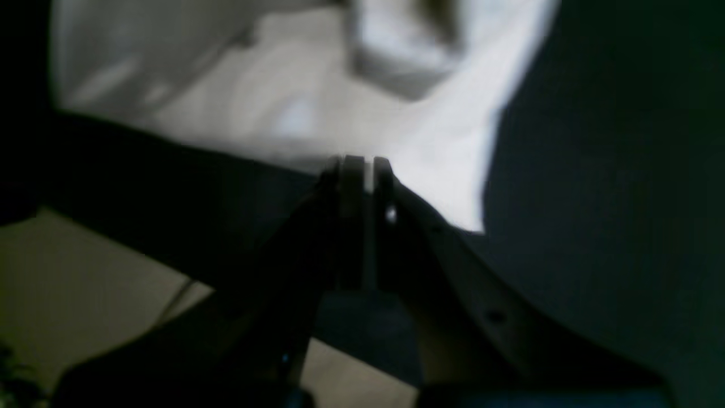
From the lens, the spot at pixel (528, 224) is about 178 mm away.
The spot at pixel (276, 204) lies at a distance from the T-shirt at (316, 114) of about 58 mm.
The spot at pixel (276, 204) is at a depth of 184 mm.
